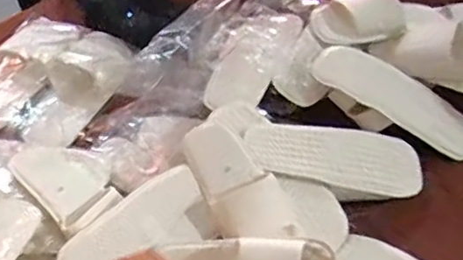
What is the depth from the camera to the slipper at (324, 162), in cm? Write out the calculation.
Opposite edges: (252, 156), (422, 172)
Physical size parallel to the image plane ≈ 24.9 cm
Apparent size = √((422 - 252)² + (172 - 156)²) = 171 px
Focal length ≈ 580 px
Depth = focal length · physical size / apparent size = 580 · 24.9 / 171 = 84.5 cm
